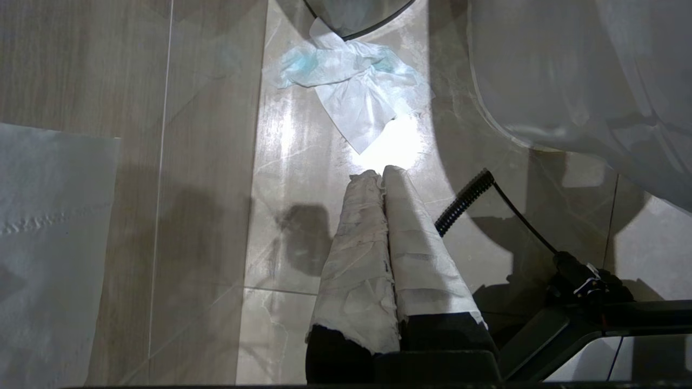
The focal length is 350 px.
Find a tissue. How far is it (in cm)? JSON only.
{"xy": [371, 88], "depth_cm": 58.1}
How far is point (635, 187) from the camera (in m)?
0.599
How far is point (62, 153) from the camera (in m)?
0.093
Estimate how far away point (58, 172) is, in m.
0.092
